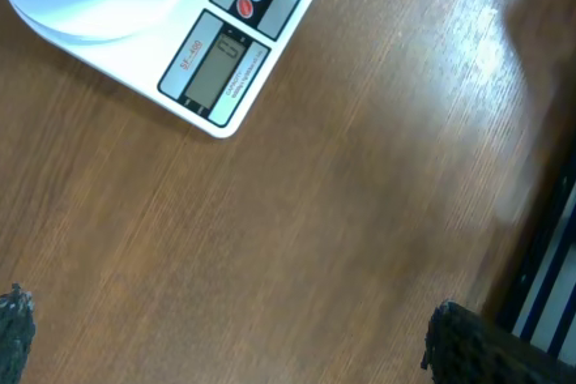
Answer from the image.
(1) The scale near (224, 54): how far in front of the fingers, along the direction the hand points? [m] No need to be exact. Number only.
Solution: 0.23
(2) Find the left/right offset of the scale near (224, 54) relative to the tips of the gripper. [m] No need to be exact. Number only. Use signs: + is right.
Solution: -0.01
